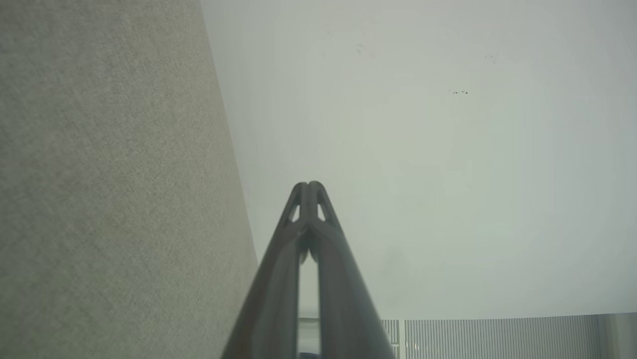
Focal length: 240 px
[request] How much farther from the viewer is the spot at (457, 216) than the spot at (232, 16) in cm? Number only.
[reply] 29.9
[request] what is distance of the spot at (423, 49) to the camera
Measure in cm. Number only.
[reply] 51.7
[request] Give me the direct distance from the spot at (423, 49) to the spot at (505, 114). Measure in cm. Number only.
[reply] 28.0
